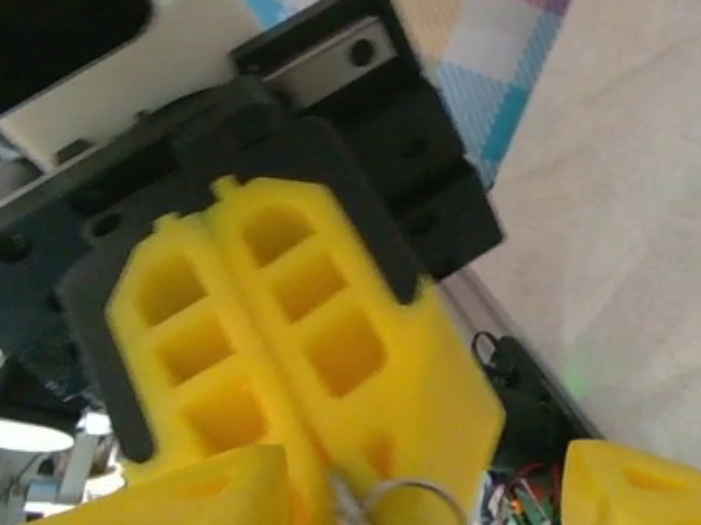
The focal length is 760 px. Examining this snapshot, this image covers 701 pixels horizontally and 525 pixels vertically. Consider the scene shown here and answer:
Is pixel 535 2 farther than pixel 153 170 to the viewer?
Yes

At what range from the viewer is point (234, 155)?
0.429 ft

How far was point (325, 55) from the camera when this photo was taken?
14.8 centimetres

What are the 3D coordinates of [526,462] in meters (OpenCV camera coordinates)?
(0.130, 0.146, 0.561)

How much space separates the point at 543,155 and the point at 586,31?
4.70 inches

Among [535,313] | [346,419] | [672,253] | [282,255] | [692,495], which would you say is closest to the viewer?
[692,495]

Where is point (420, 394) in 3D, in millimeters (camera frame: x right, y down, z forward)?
(9, 17, 103)

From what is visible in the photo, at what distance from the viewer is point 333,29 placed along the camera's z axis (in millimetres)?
150

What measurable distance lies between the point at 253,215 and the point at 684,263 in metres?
0.449

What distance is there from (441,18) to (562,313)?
0.333 metres

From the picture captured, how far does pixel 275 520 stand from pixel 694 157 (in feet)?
1.630

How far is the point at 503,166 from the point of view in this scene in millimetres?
756

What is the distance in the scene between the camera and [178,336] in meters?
0.117

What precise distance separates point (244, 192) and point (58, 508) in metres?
1.021

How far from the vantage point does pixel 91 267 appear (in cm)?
13.0

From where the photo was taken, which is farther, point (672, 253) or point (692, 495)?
point (672, 253)

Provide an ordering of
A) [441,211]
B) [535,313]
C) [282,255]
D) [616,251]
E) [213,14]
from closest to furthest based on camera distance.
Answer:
[282,255] < [213,14] < [441,211] < [616,251] < [535,313]

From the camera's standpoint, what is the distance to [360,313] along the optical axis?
0.110 meters

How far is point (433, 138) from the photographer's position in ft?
0.527

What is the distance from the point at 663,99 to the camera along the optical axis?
1.803 ft

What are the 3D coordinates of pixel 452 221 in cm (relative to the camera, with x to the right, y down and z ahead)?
(2.3, -0.9, 17.0)

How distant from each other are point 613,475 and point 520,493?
52.2 cm

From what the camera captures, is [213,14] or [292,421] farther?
[213,14]
